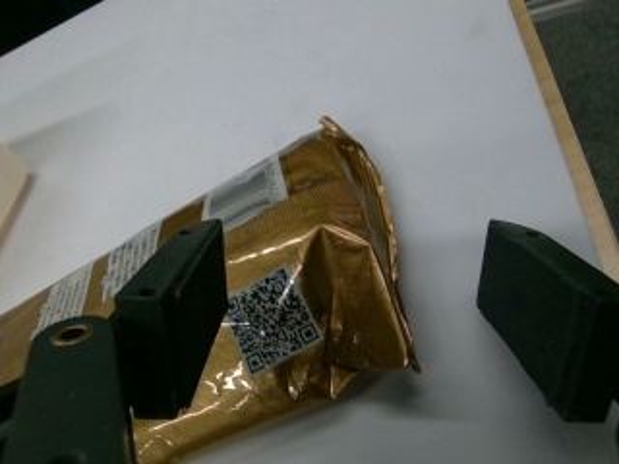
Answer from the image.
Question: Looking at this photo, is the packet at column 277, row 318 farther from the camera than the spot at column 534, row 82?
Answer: nope

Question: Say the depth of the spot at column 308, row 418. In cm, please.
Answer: 11.8cm

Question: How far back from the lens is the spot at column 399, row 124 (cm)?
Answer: 16.1cm

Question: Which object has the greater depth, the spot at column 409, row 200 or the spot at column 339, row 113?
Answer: the spot at column 339, row 113

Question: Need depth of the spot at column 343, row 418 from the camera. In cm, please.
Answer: 11.4cm

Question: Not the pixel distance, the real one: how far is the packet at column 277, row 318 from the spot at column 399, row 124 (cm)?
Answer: 9.1cm

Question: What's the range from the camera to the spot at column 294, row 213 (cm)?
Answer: 12.4cm

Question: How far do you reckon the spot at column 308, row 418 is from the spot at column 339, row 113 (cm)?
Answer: 12.1cm

